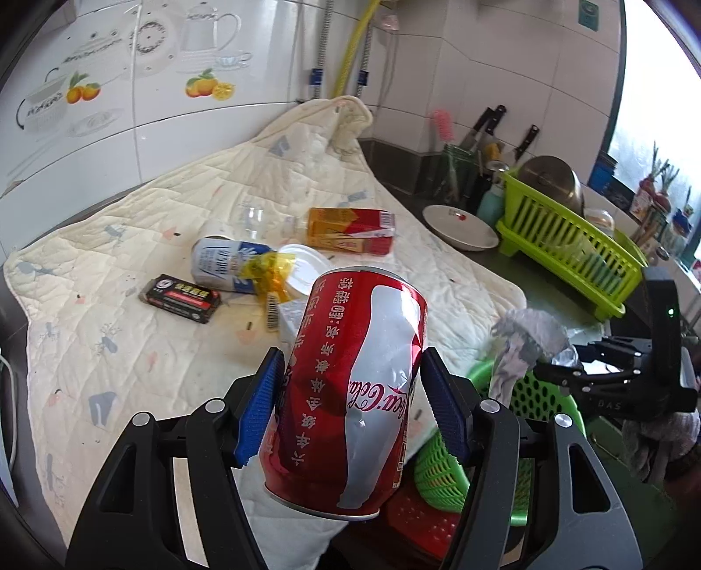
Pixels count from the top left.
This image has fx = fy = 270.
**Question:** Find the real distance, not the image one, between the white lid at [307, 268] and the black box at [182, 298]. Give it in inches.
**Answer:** 7.2 in

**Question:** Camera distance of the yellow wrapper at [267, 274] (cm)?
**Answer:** 28.2 cm

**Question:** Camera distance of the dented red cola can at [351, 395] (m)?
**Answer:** 0.091 m

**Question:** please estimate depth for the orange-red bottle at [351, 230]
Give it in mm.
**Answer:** 411 mm

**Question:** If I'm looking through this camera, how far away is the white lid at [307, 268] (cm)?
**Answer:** 38.7 cm

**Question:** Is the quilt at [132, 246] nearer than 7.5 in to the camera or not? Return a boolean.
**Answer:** false

